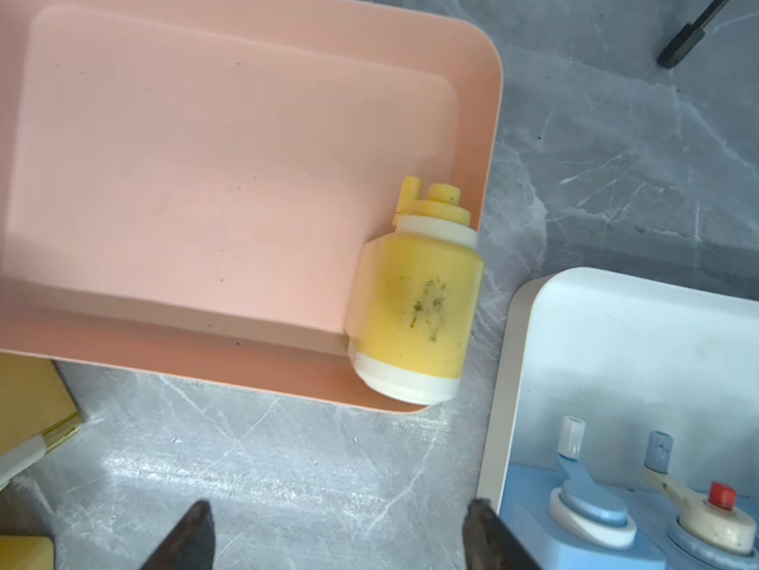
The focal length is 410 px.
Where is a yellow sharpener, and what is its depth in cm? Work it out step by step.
Position in the image: (418, 292)
Opposite edges: (393, 398), (438, 183)
Apparent size = √((438 - 393)² + (398 - 183)²) = 220 px
Physical size ≈ 8.9 cm
Depth = focal length · physical size / apparent size = 410 · 8.9 / 220 = 16.6 cm
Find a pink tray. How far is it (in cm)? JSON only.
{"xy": [208, 2], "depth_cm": 21.7}
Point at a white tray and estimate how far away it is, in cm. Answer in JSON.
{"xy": [690, 334], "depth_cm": 25.4}
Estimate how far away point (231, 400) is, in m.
0.252
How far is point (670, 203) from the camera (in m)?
0.254
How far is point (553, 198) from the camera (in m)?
0.252
